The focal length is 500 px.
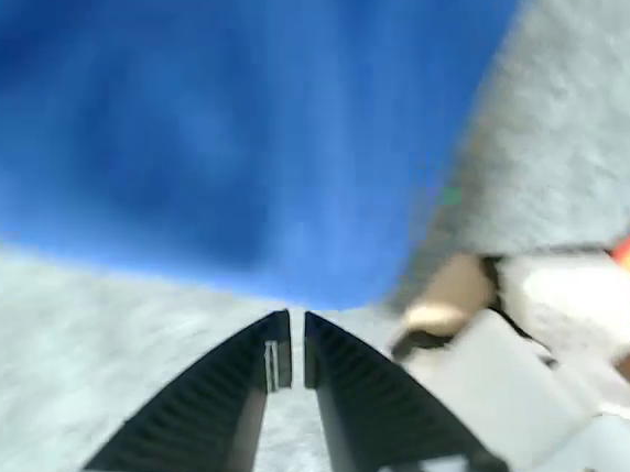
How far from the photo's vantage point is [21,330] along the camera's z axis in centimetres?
15.6

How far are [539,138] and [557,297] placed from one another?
0.065 meters

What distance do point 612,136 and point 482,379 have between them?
0.330 feet

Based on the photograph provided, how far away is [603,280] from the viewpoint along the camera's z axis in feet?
0.650

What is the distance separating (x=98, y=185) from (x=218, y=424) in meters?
0.079

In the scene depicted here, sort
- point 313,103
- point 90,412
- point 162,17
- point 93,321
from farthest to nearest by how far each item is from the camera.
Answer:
point 90,412
point 93,321
point 313,103
point 162,17

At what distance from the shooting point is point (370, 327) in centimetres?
19.5

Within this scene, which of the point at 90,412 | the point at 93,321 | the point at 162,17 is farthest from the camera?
the point at 90,412

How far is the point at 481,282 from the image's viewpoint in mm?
199

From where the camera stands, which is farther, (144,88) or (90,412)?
(90,412)

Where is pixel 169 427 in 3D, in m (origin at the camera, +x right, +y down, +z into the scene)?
(-0.026, 0.034, 0.089)

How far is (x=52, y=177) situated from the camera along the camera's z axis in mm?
133

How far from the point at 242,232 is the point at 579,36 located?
120 millimetres

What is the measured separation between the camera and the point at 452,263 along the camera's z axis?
0.189 meters

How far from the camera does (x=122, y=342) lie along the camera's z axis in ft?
0.554

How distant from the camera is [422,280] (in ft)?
0.622

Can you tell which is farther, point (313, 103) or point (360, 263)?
point (360, 263)

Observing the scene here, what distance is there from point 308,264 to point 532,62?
9.5cm

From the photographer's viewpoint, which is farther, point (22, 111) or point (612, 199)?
point (612, 199)

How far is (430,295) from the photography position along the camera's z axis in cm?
19.5

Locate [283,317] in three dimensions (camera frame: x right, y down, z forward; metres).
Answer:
(-0.008, 0.022, 0.132)

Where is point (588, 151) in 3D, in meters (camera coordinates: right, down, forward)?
(0.097, -0.030, 0.177)
